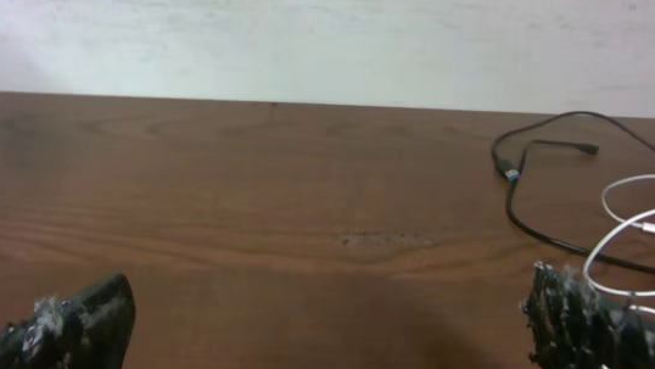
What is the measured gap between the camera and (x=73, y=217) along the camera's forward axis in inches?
14.56

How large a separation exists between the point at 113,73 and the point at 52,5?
11.5cm

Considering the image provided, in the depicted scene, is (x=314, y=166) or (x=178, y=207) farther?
(x=314, y=166)

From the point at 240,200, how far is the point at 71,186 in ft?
0.597

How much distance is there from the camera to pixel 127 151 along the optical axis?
47.3cm

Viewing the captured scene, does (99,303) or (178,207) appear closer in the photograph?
(99,303)

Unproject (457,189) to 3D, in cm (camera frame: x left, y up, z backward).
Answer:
(-14.1, -0.5, -43.1)

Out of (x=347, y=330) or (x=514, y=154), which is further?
(x=514, y=154)

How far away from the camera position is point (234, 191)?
1.360 ft

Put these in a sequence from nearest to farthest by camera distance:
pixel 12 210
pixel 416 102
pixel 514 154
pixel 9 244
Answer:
1. pixel 9 244
2. pixel 12 210
3. pixel 514 154
4. pixel 416 102

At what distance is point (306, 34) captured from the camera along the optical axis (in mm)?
555

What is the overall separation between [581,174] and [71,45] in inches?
28.07

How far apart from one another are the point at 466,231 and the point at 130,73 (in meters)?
0.527

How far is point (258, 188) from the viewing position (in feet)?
1.379

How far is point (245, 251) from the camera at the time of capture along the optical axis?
0.343 m

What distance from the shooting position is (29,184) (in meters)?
0.412

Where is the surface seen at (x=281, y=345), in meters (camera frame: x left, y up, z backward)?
(0.031, -0.109, -0.270)

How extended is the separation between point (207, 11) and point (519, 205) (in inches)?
18.43

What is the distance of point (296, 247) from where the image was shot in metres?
0.348

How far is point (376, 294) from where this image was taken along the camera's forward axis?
0.309m

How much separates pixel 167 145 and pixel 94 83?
0.738 ft

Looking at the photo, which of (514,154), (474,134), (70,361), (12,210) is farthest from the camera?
(474,134)

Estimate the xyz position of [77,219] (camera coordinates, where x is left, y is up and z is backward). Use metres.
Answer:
(0.236, -0.033, -0.368)
